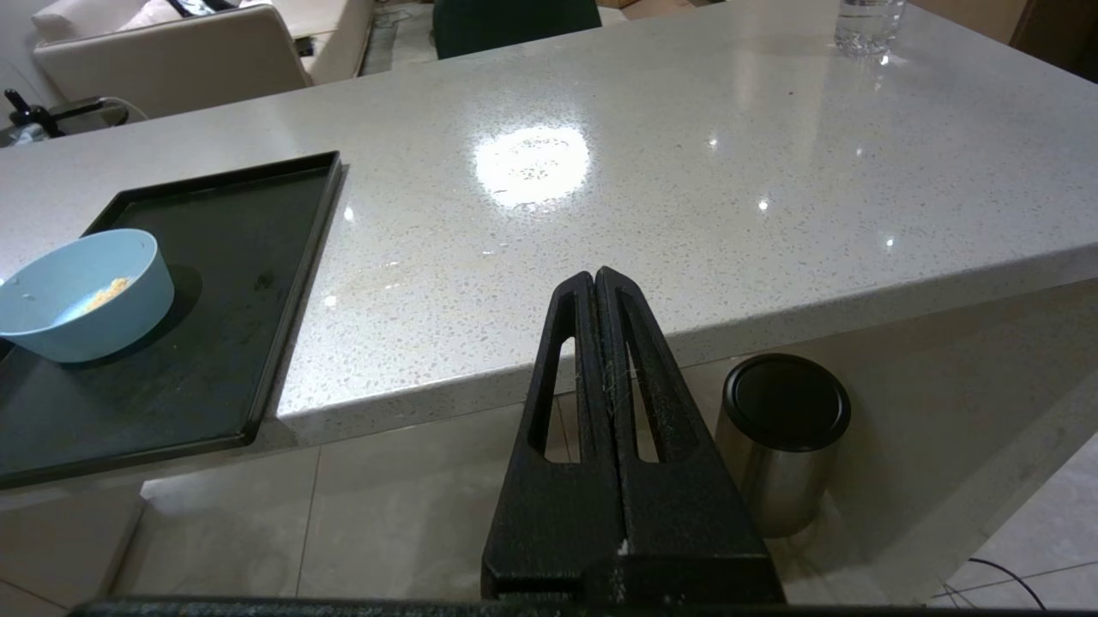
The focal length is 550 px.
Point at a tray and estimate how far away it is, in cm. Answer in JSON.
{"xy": [161, 401], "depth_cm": 37.2}
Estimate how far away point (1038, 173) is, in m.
0.435
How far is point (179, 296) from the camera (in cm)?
45.7
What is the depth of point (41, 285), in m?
0.446
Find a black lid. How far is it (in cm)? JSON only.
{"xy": [787, 404], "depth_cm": 94.8}
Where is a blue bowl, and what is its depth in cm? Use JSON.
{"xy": [70, 332], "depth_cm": 38.7}
